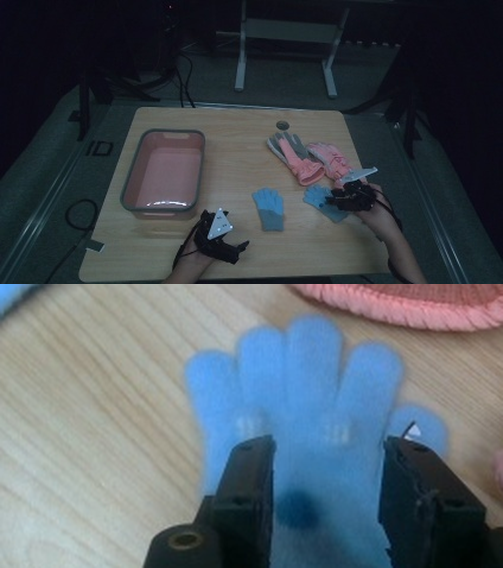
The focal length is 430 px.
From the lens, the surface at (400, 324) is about 0.153 metres away.
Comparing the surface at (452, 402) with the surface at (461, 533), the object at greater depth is the surface at (452, 402).
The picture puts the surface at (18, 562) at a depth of 0.140 metres.
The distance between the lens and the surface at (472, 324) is 0.145 metres.
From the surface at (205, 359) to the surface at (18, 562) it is 0.091 metres.
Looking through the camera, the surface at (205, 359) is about 0.156 metres away.
